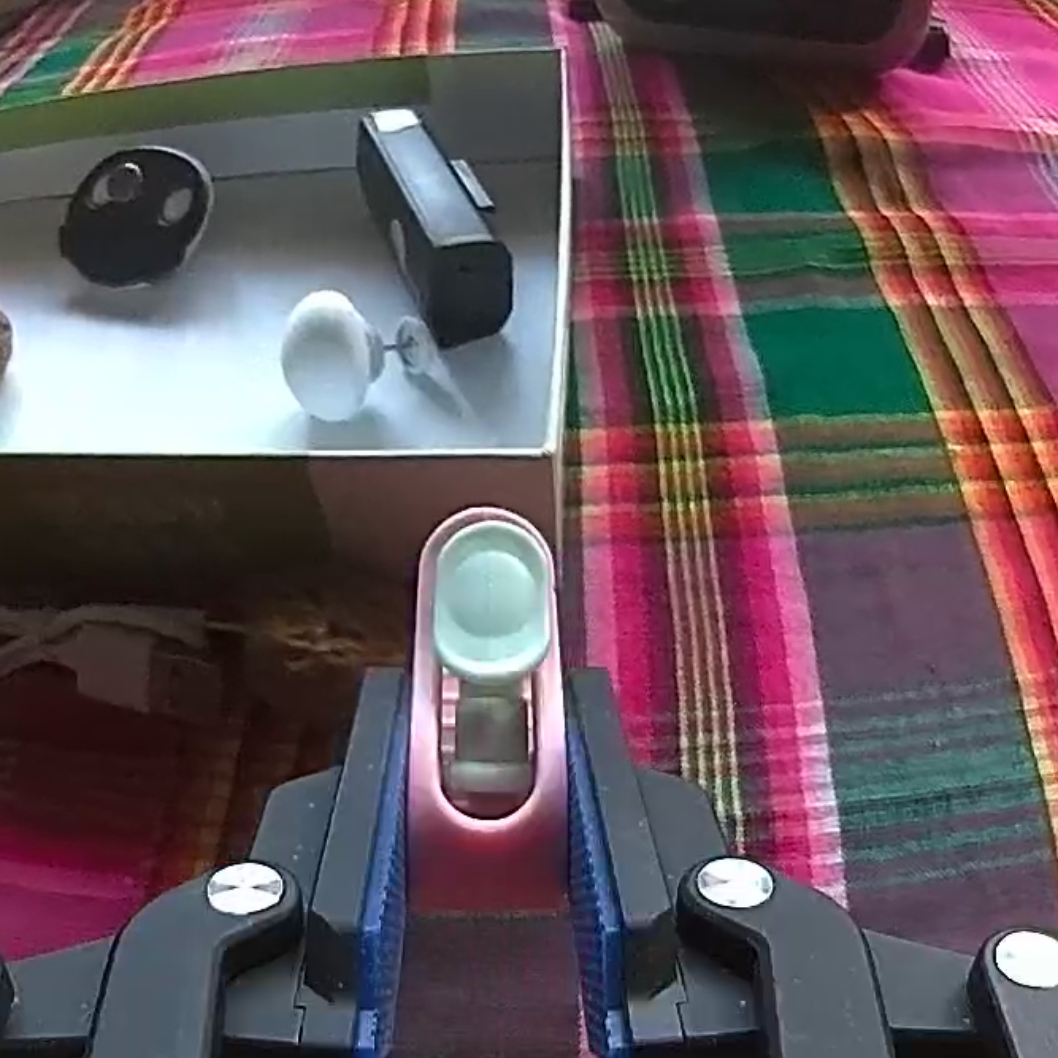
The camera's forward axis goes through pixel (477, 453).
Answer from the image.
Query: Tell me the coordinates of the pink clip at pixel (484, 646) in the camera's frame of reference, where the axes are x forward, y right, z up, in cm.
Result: (11.5, 0.1, -2.3)
